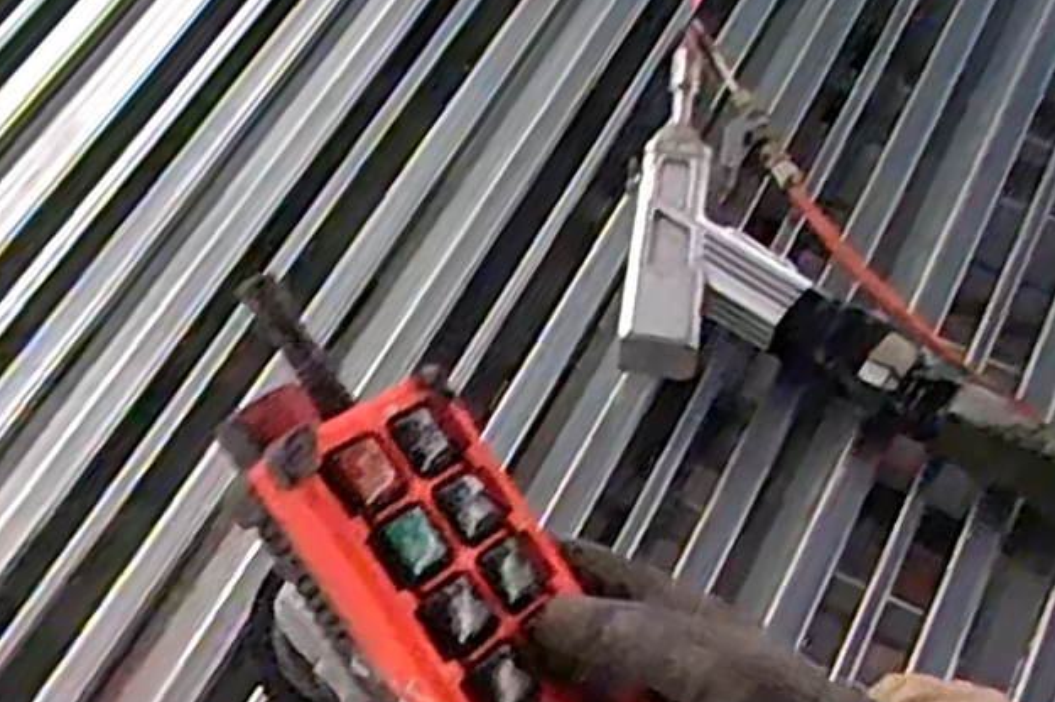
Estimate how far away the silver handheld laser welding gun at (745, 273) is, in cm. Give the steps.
Opposite edges: (669, 66), (937, 426)
Actual span ≈ 24.3 cm
Span in pixels = √((937 − 669)² + (426 − 66)²) = 449 px
Focal length ≈ 1240 px
Depth = focal length × actual span ÷ span in pixels = 1240 × 24.3 ÷ 449 = 67.1 cm
